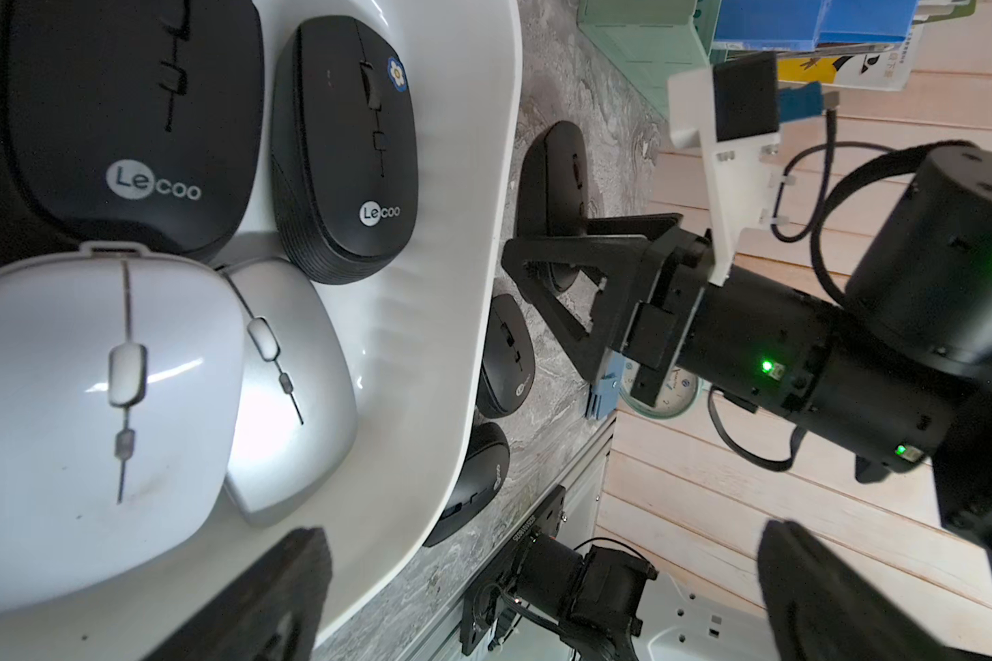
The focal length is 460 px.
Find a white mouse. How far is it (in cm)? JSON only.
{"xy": [92, 400], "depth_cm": 10.4}
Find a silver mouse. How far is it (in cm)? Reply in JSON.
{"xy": [295, 387], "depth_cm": 17.6}
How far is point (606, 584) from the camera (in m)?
0.442
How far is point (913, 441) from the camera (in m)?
0.174
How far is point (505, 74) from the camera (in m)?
0.188
